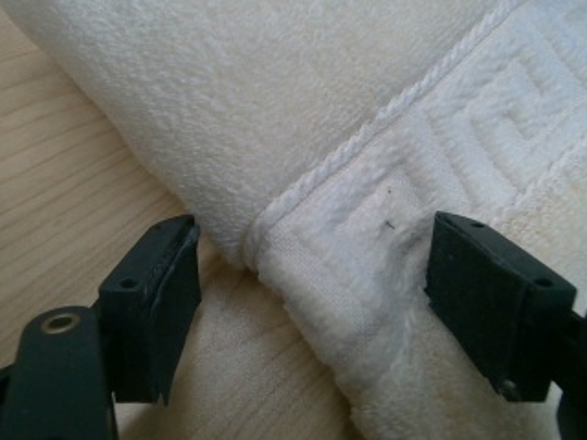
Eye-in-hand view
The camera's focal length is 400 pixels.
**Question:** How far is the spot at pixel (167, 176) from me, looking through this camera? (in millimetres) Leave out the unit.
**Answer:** 95

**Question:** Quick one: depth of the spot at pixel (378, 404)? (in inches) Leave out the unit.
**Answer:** 3.3

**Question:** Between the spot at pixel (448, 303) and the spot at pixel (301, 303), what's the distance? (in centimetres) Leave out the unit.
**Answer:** 3.3

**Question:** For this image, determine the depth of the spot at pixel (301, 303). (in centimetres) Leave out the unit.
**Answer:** 8.6

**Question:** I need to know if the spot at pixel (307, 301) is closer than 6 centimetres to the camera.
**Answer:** no

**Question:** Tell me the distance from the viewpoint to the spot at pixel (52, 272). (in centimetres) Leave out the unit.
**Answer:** 10.7

